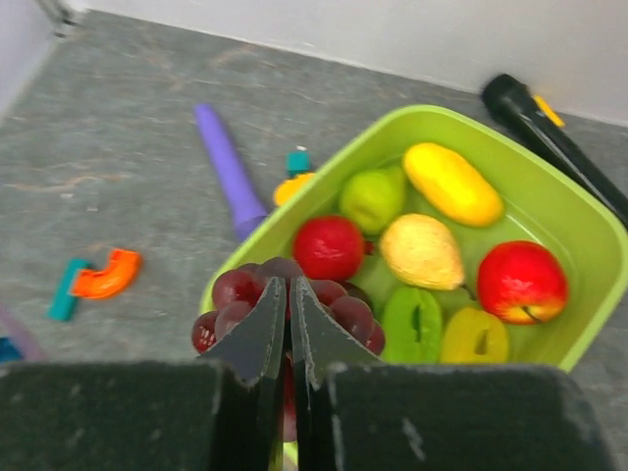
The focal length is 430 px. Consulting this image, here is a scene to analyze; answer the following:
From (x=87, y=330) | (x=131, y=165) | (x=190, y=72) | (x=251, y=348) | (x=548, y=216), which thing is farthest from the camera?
(x=190, y=72)

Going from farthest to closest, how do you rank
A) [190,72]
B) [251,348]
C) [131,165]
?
[190,72], [131,165], [251,348]

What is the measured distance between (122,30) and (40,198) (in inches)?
12.16

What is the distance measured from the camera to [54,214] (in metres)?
0.547

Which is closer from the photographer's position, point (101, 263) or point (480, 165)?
point (480, 165)

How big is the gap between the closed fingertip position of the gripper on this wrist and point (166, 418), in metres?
0.118

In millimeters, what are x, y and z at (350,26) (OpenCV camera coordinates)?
(46, -268, 543)

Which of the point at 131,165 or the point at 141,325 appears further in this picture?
the point at 131,165

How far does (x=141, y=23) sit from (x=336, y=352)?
750mm

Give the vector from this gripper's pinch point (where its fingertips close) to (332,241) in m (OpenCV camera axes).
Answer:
(0.026, -0.011, 0.270)

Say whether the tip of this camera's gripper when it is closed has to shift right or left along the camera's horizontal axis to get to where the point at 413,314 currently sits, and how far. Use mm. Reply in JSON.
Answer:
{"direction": "right", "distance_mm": 103}

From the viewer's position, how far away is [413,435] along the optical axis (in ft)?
0.102

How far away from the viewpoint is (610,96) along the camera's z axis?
0.498 metres

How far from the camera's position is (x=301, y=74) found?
0.597 metres

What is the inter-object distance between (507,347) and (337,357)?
36.8 centimetres

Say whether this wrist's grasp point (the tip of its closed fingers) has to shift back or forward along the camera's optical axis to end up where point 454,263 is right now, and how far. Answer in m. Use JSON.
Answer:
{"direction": "forward", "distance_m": 0.265}

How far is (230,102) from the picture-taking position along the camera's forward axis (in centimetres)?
59.0

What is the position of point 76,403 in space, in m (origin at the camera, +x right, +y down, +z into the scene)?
(-0.018, 0.013, 0.031)

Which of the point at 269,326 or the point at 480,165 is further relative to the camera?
the point at 480,165

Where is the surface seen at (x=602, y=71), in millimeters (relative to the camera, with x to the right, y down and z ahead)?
(314, -179, 474)

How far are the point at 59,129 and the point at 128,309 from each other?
312 millimetres

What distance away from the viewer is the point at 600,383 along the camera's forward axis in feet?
1.367

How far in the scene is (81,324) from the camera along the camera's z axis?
19.09 inches

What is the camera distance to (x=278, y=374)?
7.2cm

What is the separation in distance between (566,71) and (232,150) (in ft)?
1.304

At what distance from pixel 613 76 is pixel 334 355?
545 millimetres

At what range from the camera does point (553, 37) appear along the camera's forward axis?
0.458m
